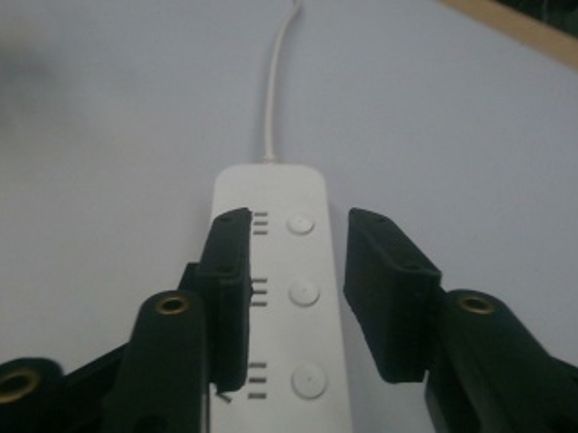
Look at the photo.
1. Quick one: how much further out is the point at column 98, row 40 than the point at column 56, row 186? Reply in plain English.
The depth offset of the point at column 98, row 40 relative to the point at column 56, row 186 is 11.4 centimeters.
2. Quick one: how much further out is the point at column 331, row 150 than the point at column 363, row 226? Reply in plain English.
The depth offset of the point at column 331, row 150 relative to the point at column 363, row 226 is 21.0 centimeters.
3. Quick one: how much further out is the point at column 488, row 42 than the point at column 176, row 343? Reply in plain English.
The depth offset of the point at column 488, row 42 relative to the point at column 176, row 343 is 34.5 centimeters.
4. Where along the depth axis is the point at column 248, row 412, counting from the camera? Reply in plain English.
The point at column 248, row 412 has a depth from the camera of 16.1 centimeters.
5. Estimate, in the real 3D scene, the distance from the point at column 248, row 412 to the point at column 363, row 226. Reply in plain English.
The straight-line distance between the point at column 248, row 412 and the point at column 363, row 226 is 11.1 centimeters.
